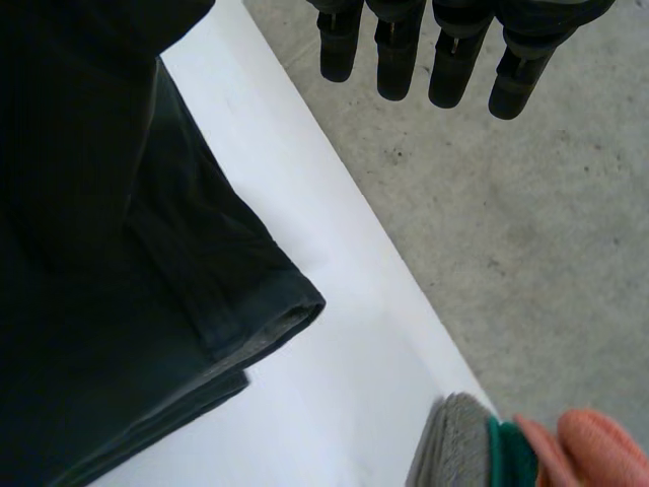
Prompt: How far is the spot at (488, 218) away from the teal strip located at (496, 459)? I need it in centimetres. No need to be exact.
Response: Estimated: 34 centimetres.

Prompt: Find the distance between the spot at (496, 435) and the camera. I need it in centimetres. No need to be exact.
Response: I'd say 31 centimetres.

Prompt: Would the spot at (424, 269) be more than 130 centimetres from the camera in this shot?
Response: Nope.

